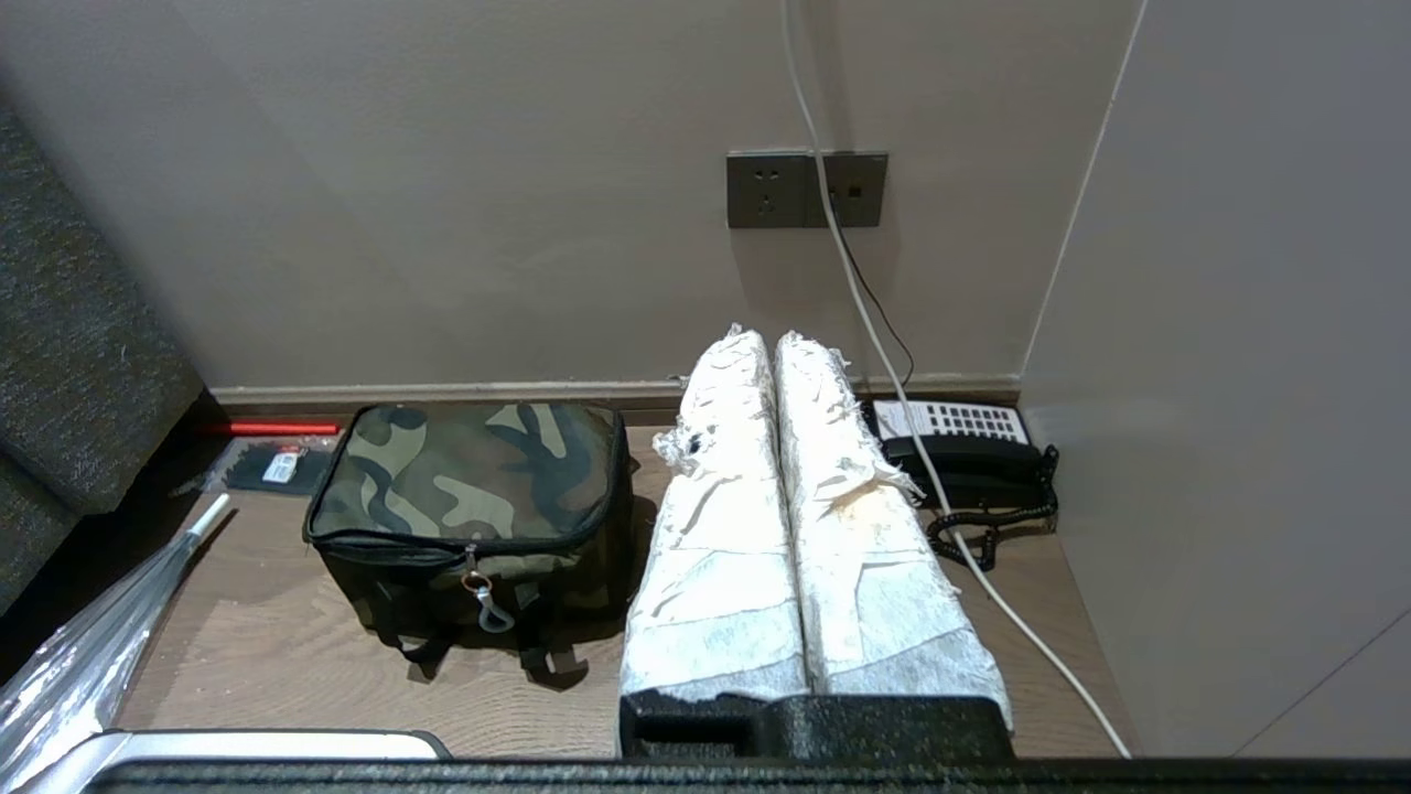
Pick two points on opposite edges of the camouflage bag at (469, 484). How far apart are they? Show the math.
True size ≈ 24.9 cm
Edges: (469, 405), (469, 630)
Size in pixels = 630 - 405 = 225 px
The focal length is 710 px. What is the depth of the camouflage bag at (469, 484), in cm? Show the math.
Depth = focal length * true size / size in pixels = 710 * 24.9 / 225 = 78.6 cm
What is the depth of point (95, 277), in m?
0.820
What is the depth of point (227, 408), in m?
1.047
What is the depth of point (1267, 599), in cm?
52.1
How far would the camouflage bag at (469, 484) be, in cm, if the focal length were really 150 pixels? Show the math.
Depth = focal length * true size / size in pixels = 150 * 24.9 / 225 = 16.6 cm
